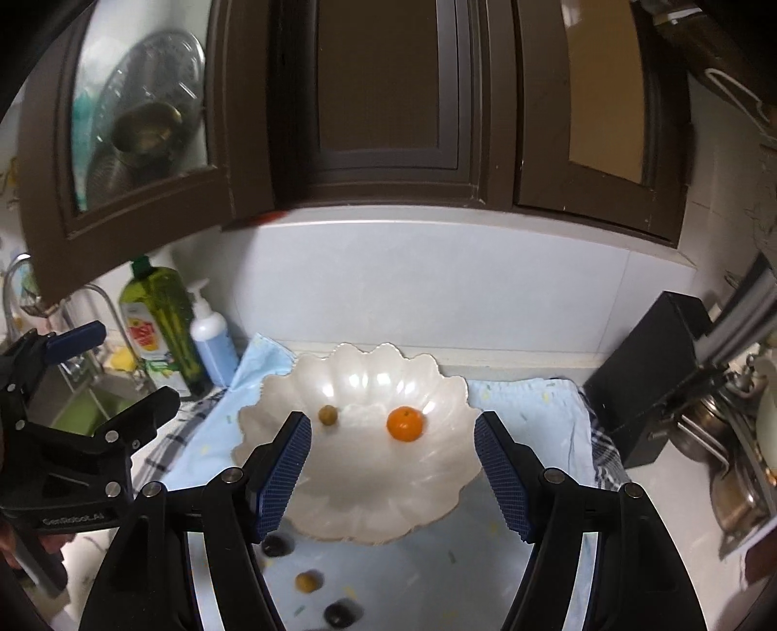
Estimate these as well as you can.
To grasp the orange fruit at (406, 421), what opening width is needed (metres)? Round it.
Best guess: 0.05 m.
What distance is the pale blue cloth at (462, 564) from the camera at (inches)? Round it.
I'd estimate 9 in.
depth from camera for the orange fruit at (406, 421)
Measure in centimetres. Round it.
I'd say 35 cm.
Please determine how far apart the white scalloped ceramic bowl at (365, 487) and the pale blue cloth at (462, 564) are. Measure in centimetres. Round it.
That's roughly 14 cm.
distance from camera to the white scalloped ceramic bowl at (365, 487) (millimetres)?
Roughly 309 mm from the viewpoint.
